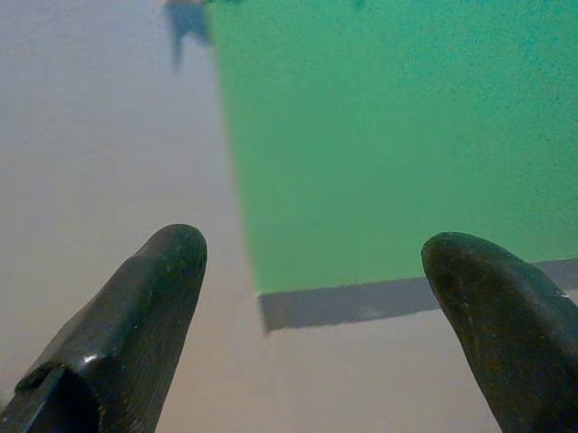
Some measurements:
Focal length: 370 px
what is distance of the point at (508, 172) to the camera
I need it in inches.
The camera is 11.9in from the point at (508, 172).
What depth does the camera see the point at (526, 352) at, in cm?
I'd estimate 6.4cm.
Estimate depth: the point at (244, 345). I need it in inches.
Around 16.2in.
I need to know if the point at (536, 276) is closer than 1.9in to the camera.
nope
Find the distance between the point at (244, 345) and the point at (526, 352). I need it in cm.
Approximately 37.9cm.
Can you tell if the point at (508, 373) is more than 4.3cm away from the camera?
yep
